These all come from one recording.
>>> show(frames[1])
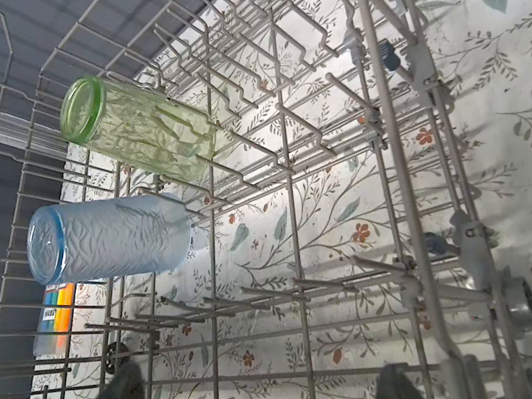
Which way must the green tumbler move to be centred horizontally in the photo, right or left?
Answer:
Right.
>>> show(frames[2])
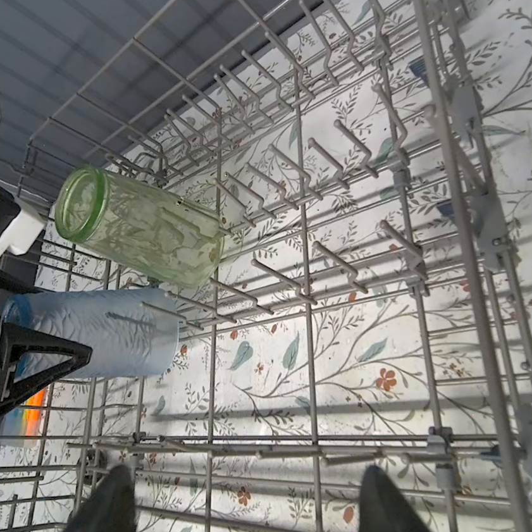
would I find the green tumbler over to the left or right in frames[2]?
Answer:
Left.
